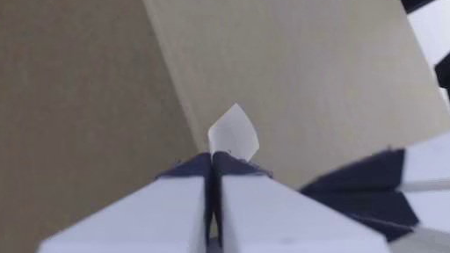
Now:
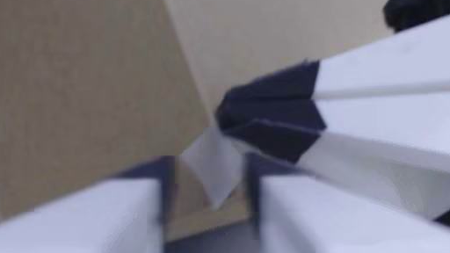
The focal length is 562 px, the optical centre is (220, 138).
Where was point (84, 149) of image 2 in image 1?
[68, 164]
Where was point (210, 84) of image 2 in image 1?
[193, 99]
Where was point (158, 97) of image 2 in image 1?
[141, 112]
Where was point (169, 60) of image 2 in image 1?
[151, 75]
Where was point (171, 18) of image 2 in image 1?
[154, 34]
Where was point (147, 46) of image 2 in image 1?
[130, 61]
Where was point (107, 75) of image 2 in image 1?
[91, 90]
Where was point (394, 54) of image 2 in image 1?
moved
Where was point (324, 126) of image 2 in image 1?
moved
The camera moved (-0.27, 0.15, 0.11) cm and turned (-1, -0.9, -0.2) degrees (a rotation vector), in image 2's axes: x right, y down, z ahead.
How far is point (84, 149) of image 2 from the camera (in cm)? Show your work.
Same point in image 1: (68, 164)
Lens distortion: small
Without the rotation = (68, 164) rotated by (1, 0.9, 0.2) degrees = (77, 154)
Shift in x = 77 − 84 = -7 px, too small to triangulate
Depth ≈ 20.0 cm
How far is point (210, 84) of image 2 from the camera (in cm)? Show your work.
Same point in image 1: (193, 99)
Lens distortion: small
Without the rotation = (193, 99) rotated by (1, 0.9, 0.2) degrees = (202, 89)
Shift in x = 202 − 210 = -8 px, too small to triangulate
Depth ≈ 17.8 cm
